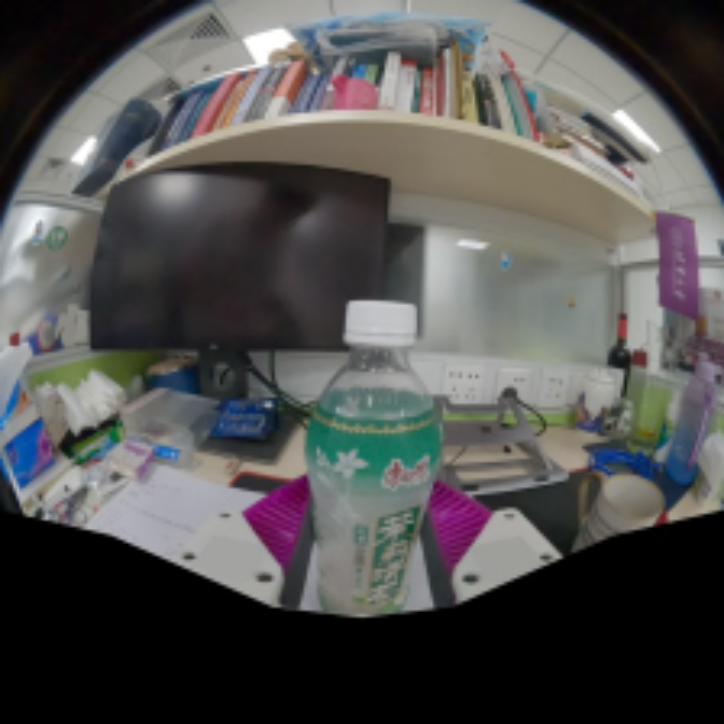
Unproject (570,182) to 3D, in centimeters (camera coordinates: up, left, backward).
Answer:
(29.2, -34.0, -28.6)

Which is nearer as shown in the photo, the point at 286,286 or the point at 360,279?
the point at 286,286

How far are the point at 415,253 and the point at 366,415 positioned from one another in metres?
0.49

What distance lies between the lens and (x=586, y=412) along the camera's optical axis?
0.45 m

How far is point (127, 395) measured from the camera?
0.40 m

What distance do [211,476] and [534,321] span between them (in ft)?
2.17

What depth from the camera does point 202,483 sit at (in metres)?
0.28

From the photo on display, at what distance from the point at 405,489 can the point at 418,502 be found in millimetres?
14

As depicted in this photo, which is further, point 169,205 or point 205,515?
point 169,205

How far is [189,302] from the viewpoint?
0.38 m

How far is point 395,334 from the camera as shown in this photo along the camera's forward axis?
10.6 cm

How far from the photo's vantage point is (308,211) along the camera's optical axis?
1.330 ft

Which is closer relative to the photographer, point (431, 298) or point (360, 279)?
point (360, 279)

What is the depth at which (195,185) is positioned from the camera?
336 millimetres

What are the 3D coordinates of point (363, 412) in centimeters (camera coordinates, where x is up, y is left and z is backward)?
(-1.8, 0.0, -9.9)

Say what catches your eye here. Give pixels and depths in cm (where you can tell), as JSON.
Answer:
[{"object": "shelf", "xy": [357, 137], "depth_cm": 30.1}, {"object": "dark monitor", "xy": [234, 253], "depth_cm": 38.7}, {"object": "clear plastic bottle", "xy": [379, 470]}, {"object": "white cap", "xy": [383, 324], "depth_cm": 10.5}]

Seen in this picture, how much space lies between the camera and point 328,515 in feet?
0.35

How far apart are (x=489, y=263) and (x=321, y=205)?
0.35m
